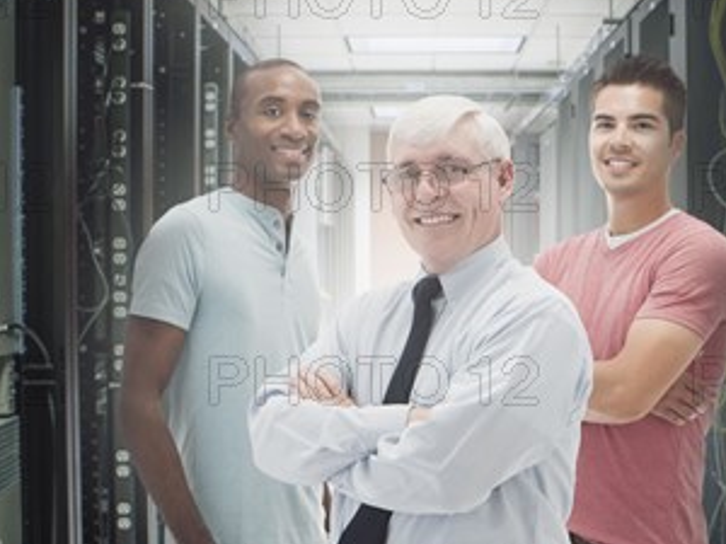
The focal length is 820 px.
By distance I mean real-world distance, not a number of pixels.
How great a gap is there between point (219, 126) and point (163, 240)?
604mm

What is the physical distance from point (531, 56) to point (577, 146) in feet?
1.15

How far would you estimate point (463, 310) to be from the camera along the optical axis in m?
1.37

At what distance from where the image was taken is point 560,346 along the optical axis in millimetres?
1284

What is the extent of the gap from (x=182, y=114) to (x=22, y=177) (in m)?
0.64

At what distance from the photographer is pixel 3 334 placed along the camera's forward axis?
5.48 ft

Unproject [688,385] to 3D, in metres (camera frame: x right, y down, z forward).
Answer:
(0.71, 0.25, 1.75)

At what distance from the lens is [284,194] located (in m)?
1.79

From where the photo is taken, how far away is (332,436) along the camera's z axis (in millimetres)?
1320

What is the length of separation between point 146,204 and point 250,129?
1.19 ft

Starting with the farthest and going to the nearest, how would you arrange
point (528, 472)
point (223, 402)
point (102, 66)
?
point (102, 66) > point (223, 402) > point (528, 472)

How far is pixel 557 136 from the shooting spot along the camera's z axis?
207cm

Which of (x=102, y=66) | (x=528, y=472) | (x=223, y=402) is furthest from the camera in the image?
(x=102, y=66)

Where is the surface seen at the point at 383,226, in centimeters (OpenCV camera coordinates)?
(4, -8, 149)

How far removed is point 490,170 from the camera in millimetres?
1411

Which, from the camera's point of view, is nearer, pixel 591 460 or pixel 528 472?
pixel 528 472

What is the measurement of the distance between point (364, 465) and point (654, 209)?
0.99 metres

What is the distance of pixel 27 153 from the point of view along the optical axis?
1.71 meters

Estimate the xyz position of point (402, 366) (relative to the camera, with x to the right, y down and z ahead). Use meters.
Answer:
(0.07, 0.16, 1.38)

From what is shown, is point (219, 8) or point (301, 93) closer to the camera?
point (301, 93)

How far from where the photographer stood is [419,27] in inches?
76.9

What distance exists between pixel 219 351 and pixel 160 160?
2.47 feet
